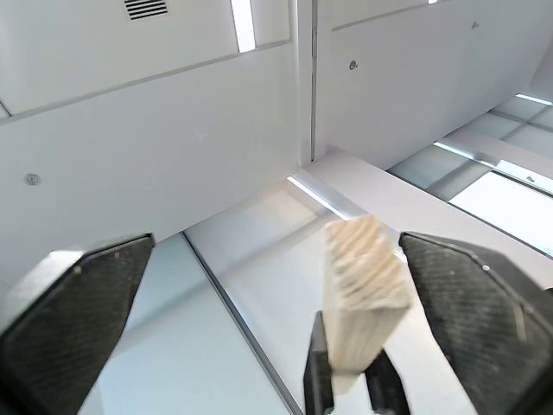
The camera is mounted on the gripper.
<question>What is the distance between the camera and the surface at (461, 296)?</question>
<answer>It's roughly 68 mm from the lens.</answer>
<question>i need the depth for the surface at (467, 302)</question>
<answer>Roughly 66 mm.</answer>
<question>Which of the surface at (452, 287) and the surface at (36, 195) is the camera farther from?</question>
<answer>The surface at (36, 195).</answer>
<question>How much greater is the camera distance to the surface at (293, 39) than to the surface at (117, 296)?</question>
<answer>About 1424 mm.</answer>
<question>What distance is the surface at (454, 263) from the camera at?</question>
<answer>71 mm from the camera.</answer>
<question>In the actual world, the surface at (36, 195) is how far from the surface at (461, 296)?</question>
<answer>About 1639 mm, straight-line.</answer>
